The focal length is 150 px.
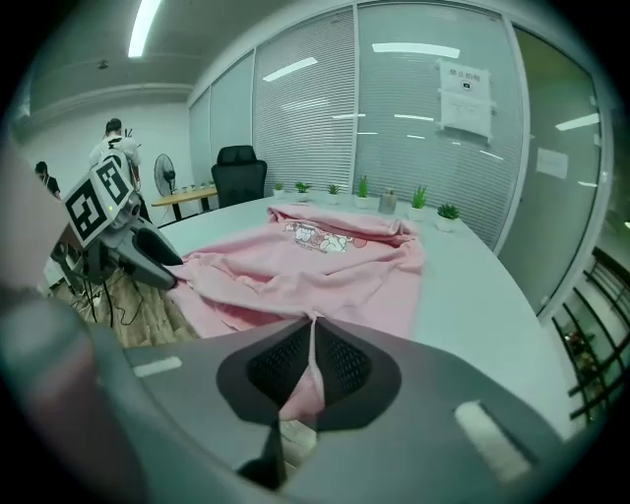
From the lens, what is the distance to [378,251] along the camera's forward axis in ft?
0.85

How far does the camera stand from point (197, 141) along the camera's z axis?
6.291ft

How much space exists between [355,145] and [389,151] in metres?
0.22

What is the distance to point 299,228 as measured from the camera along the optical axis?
1.102 feet

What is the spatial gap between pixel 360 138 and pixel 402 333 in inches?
43.23

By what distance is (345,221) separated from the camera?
0.982ft

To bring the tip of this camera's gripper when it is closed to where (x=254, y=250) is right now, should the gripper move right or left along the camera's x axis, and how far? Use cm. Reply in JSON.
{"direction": "left", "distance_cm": 10.8}

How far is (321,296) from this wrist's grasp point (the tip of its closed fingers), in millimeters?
54

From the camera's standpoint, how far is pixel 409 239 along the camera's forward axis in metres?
0.26

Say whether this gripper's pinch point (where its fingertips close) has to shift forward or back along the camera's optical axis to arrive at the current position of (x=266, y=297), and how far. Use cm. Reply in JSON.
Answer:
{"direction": "forward", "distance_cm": 4.1}

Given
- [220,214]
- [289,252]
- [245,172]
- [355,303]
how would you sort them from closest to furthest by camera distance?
[355,303] → [289,252] → [220,214] → [245,172]

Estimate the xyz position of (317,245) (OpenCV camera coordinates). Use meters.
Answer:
(0.005, -0.001, 0.294)

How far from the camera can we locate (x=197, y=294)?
0.15m

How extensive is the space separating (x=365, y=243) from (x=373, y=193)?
824 mm

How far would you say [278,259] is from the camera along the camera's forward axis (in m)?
0.25

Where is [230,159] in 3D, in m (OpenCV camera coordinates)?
(-0.751, -0.767, 1.115)

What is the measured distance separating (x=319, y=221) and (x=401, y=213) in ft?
1.46

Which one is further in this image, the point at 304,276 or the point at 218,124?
the point at 218,124

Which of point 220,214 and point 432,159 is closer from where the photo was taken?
point 220,214

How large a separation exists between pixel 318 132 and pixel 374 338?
126.4 cm

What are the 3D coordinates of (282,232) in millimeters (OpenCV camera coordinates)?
(-73, -29, 321)

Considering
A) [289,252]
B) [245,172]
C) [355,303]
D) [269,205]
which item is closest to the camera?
[355,303]

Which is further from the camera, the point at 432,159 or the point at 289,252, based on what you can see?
the point at 432,159

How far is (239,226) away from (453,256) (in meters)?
0.56

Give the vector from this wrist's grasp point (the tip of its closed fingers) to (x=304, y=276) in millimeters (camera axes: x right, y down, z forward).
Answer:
(-6, -16, 72)

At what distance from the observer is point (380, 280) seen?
0.643 feet

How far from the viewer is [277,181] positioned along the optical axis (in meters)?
1.35
